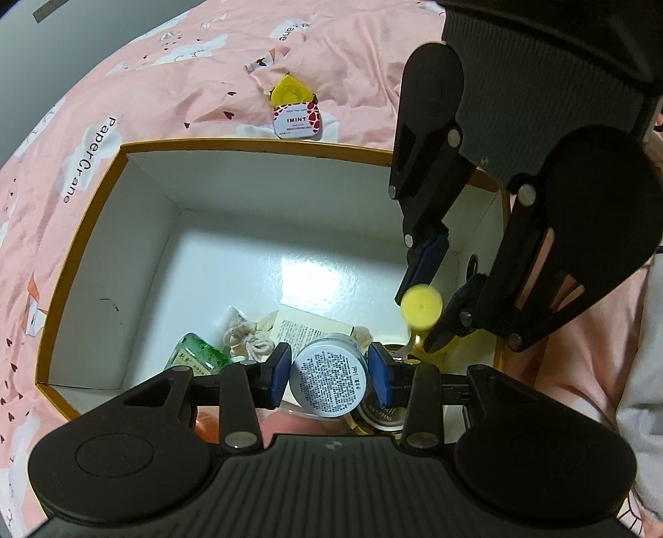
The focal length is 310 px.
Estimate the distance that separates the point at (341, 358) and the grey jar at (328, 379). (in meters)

roughly 0.012 m

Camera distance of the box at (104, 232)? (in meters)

roughly 0.204 m

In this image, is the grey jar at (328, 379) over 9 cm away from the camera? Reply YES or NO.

YES

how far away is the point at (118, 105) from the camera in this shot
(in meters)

roughly 0.383 m

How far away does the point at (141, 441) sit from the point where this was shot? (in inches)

roughly 1.9 in

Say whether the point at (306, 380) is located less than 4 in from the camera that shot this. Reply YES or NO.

NO

